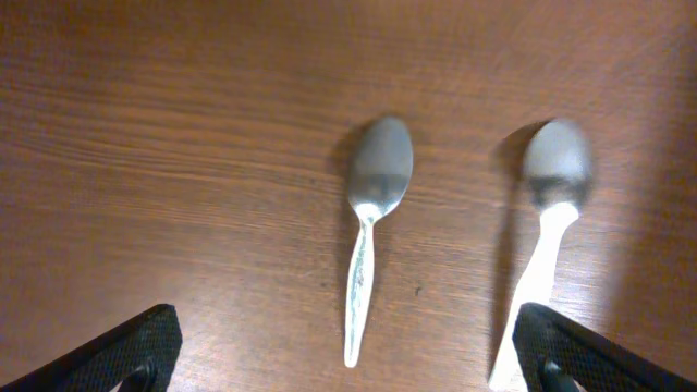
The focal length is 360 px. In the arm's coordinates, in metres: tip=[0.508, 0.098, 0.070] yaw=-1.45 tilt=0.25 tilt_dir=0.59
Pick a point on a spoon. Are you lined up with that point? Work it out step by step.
Spoon: pixel (383, 159)
Spot straight below the gripper: (364, 238)
Gap right in the picture ≈ 0.008 m
Gap up in the picture ≈ 0.035 m
Picture right, in the arm's axes = (cos(yaw), sin(yaw)) = (cos(-1.45), sin(-1.45)) = (0.121, -0.993)
Picture up, in the arm's axes = (-sin(yaw), cos(yaw)) = (0.993, 0.121)
Move = gap right × picture right + gap up × picture up = 0.008 × (0.121, -0.993) + 0.035 × (0.993, 0.121) = (0.036, -0.004) m
Target = tip + move = (0.508, 0.098) + (0.036, -0.004) = (0.544, 0.094) m
Length of the move = √(0.036² + (-0.004)²) = 0.036 m
Lined up (within 0.02 m)? 0.036 ≥ 0.02, so no
